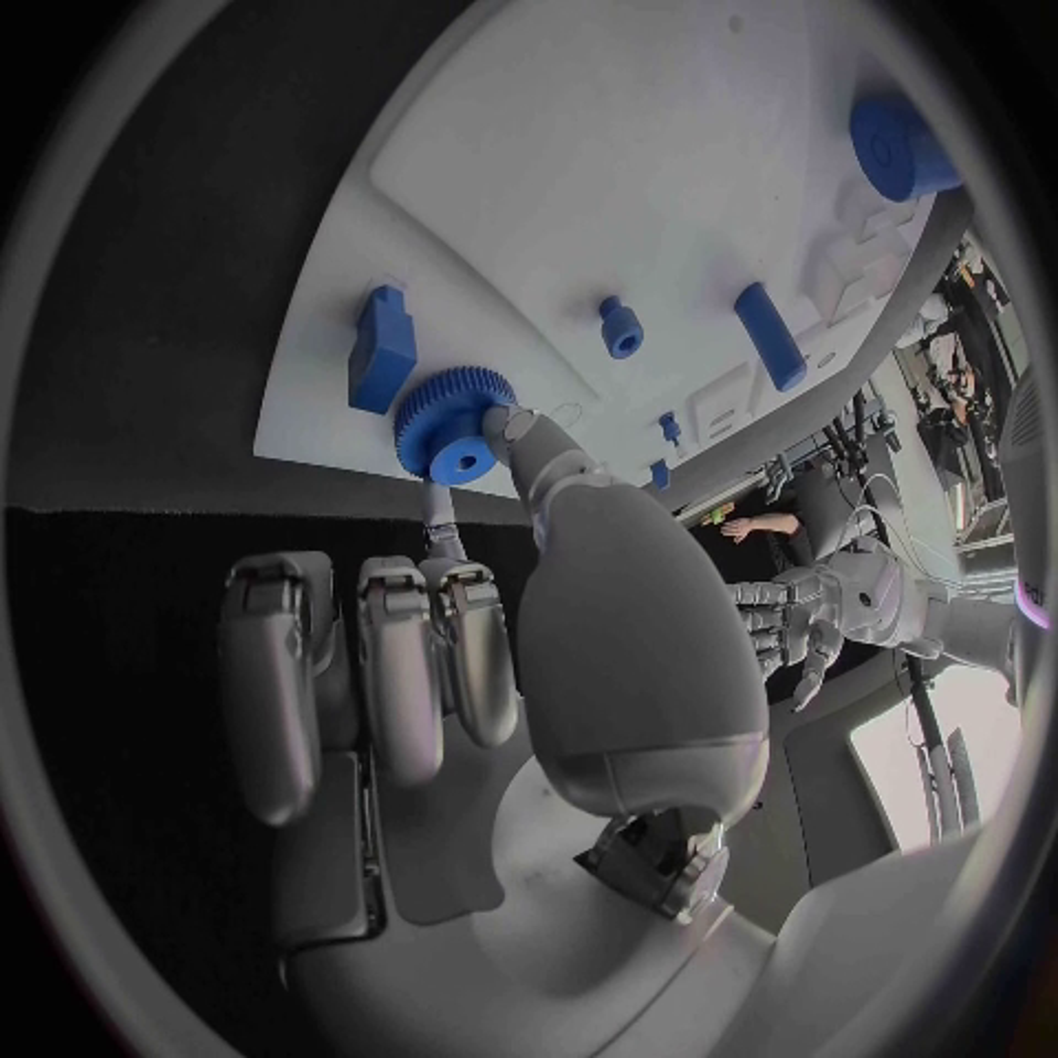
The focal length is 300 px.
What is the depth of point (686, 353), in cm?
12.4
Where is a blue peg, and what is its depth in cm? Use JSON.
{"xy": [622, 329], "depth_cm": 8.1}
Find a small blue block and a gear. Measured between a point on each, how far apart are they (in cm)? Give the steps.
Small blue block: pixel (378, 344), depth ~ 6.1 cm
Gear: pixel (457, 422), depth ~ 12.4 cm
Difference across the image ~ 0.7 cm
Depth difference = 12.4 - 6.1 = 6.3 cm
Straight-line distance = sqrt(difference across the image**2 + depth difference**2) = sqrt(0.7**2 + 6.3**2) = 6.3 cm
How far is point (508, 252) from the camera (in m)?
0.062
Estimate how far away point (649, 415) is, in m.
0.198
